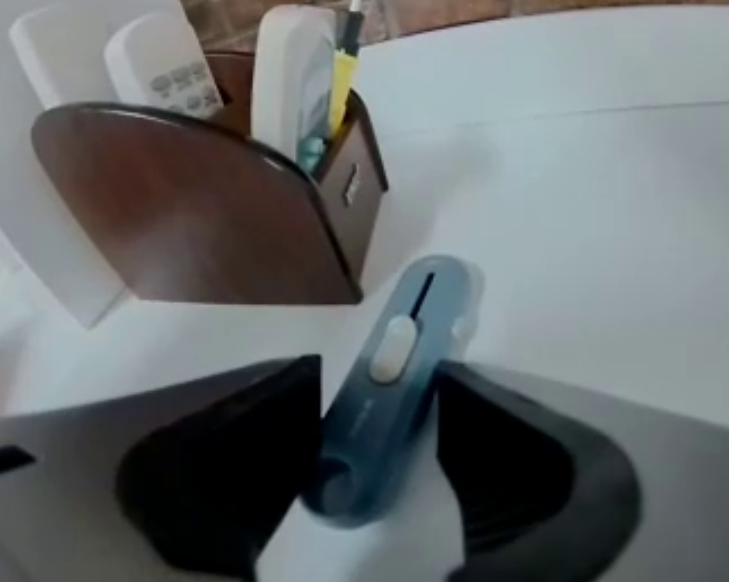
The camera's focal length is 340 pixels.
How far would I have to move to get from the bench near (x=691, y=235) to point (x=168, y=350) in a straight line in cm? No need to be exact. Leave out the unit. 27
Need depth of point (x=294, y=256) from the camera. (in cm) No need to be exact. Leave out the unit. 14
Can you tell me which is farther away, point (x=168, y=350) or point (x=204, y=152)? point (x=168, y=350)
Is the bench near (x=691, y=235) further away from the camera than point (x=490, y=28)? No
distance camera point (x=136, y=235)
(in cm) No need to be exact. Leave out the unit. 15
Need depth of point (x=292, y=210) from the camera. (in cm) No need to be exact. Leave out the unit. 12
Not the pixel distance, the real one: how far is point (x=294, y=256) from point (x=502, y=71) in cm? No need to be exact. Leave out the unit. 21
